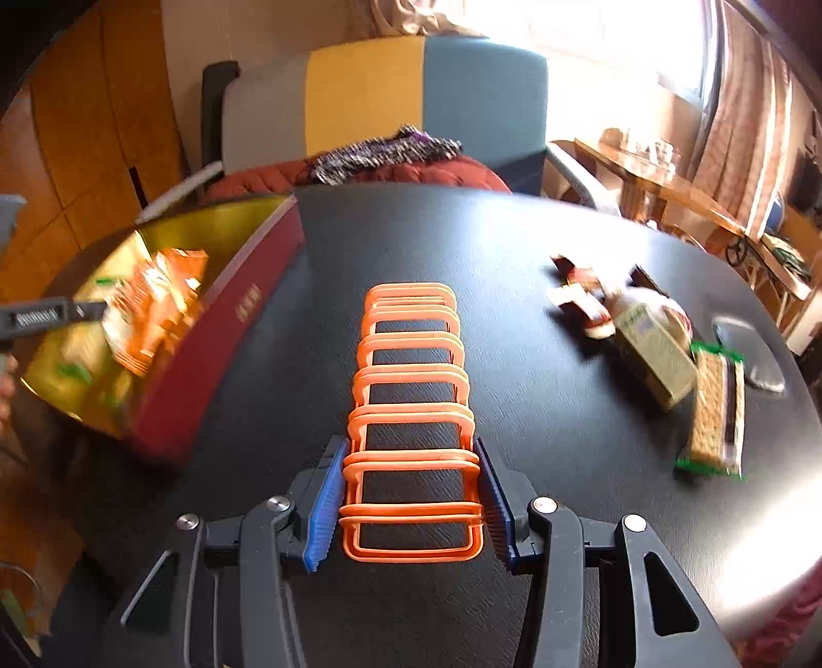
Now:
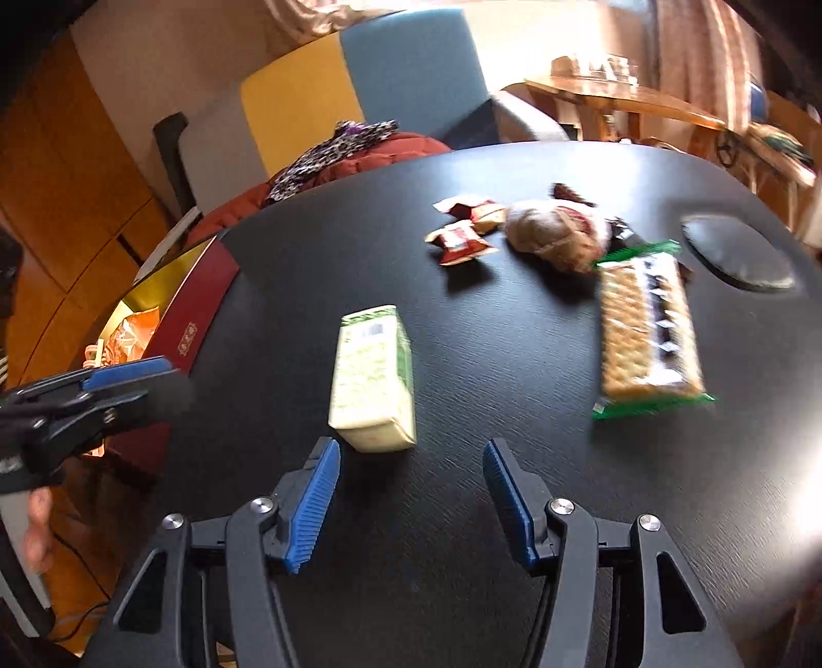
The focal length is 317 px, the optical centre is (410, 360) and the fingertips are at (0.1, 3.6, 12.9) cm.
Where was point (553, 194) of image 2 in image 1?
[633, 277]
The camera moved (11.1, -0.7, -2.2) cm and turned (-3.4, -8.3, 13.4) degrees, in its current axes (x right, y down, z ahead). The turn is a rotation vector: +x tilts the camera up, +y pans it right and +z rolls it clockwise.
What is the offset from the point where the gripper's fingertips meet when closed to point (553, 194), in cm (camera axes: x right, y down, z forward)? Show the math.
Match in image 1: (633, 277)
Lens distortion: too large to triangulate
Depth: about 24.6 cm
Right of the camera: about 13.5 cm
Down from the camera: about -15.7 cm
From the fingertips = (right, down, depth) - fingertips = (13.5, -15.7, 24.6) - (0.1, 3.6, 12.9) = (13.4, -19.3, 11.7) cm
Would the fingertips close on that exact spot? no
